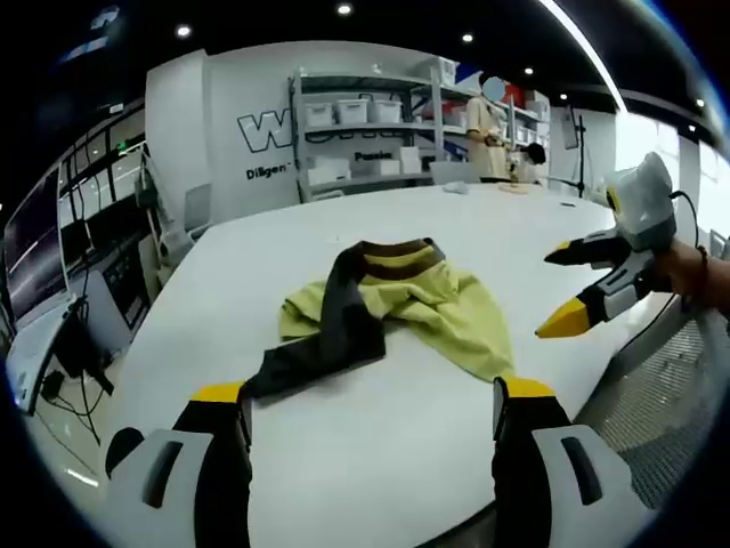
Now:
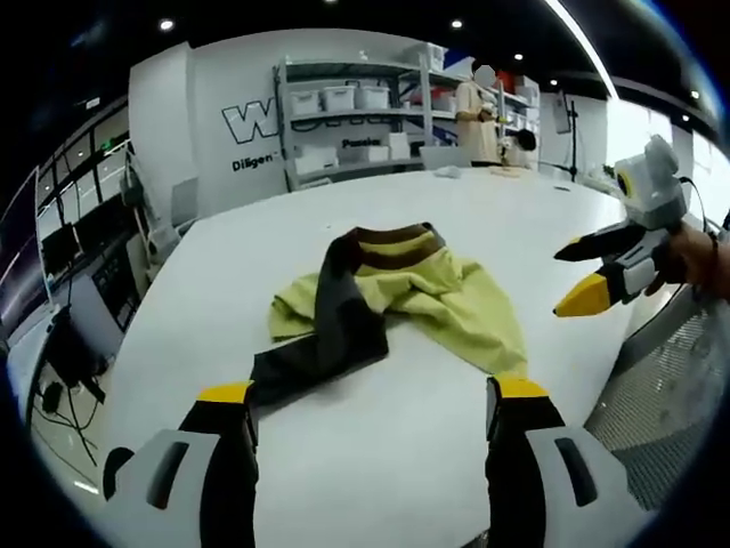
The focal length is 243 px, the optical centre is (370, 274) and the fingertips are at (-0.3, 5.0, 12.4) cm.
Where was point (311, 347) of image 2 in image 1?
[315, 346]
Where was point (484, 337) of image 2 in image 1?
[474, 343]
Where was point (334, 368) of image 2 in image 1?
[335, 365]
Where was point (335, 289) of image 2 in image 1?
[340, 295]
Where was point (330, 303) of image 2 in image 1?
[335, 307]
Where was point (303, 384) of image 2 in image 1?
[307, 377]
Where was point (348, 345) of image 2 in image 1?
[350, 346]
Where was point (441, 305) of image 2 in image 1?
[436, 314]
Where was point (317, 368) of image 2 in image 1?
[319, 364]
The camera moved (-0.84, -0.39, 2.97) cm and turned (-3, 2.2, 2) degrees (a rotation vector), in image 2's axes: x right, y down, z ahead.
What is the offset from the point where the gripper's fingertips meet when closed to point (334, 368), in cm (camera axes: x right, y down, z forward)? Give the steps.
Match in image 1: (335, 365)
Lens distortion: small
Corrected for the turn = (335, 365) rotated by (3, -2.2, -2) degrees = (329, 353)
Parallax in y = 353 − 368 = -15 px
Pixels from centre = 353 − 274 = 79 px
Depth = (focal length × move down − pixels from centre × move ahead) ÷ parallax = (243 × (-0.39) − 79 × 2.97) ÷ (-15) = (-94.77 − 234.63) ÷ (-15) = -329.4 ÷ (-15) = 22.0 cm
Right of the camera ≈ -3.4 cm
Down from the camera ≈ 9.0 cm
Offset = (right, down, depth) − fingertips = (-3.4, 9.0, 22.0) − (-0.3, 5.0, 12.4) = (-3.1, 4.0, 9.6) cm
Between the fingers? no
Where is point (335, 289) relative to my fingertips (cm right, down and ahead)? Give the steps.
Match in image 1: (340, 295)
Lens distortion: small
Corrected for the turn = (340, 295) rotated by (3, -2.2, -2) degrees = (331, 284)
Parallax in y = 284 − 289 = -5 px, too small to triangulate
Depth by eye ≈ 23.4 cm
Right of the camera = (x − centre x) × depth ÷ focal length = (335 − 370) × 23.4 ÷ 243 = -3.4 cm
Down from the camera = (y − centre y) × depth ÷ focal length = (289 − 274) × 23.4 ÷ 243 = 1.4 cm
Offset = (right, down, depth) − fingertips = (-3.4, 1.4, 23.4) − (-0.3, 5.0, 12.4) = (-3.1, -3.6, 11.0) cm
Between the fingers? no
